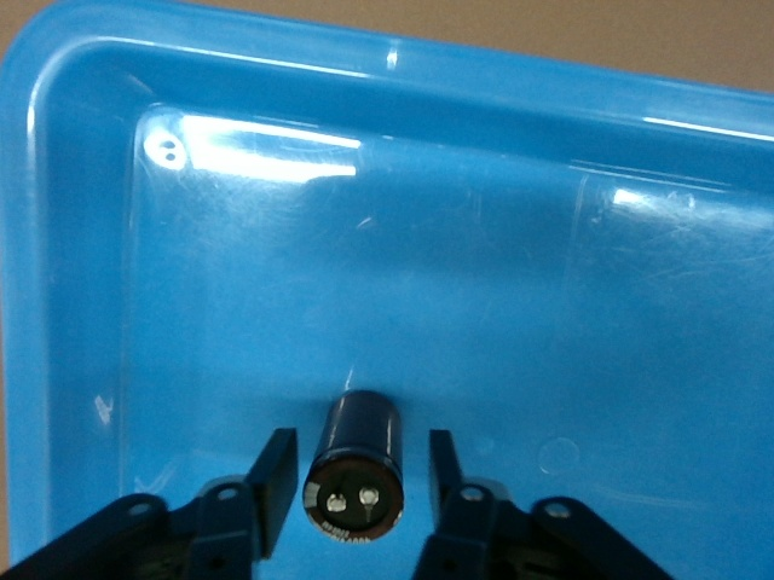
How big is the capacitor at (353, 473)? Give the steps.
Real size ~ 5.2 cm
Edge pixels: (353, 390), (353, 541)
Size in the image = 541 - 390 = 151 px
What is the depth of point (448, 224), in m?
0.164
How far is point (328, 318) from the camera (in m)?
0.173
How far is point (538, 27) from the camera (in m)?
0.151
